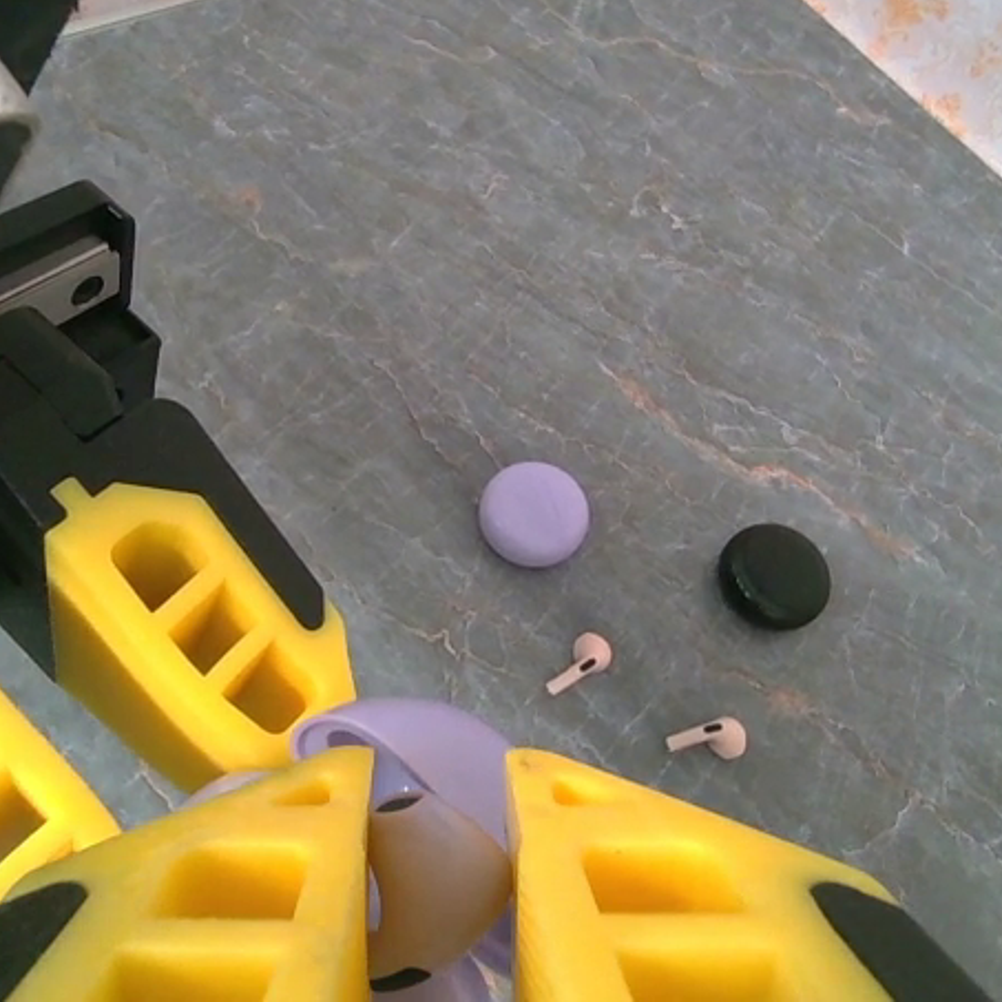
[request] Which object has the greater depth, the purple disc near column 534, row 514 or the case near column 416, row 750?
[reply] Farther: the purple disc
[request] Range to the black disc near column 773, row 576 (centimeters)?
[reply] I'd say 38.0 centimeters.
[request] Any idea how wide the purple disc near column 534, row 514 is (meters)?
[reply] I'd estimate 0.050 meters.
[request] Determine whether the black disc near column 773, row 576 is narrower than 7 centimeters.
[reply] Yes.
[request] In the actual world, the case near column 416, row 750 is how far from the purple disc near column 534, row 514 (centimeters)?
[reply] My estimate is 28.7 centimeters.
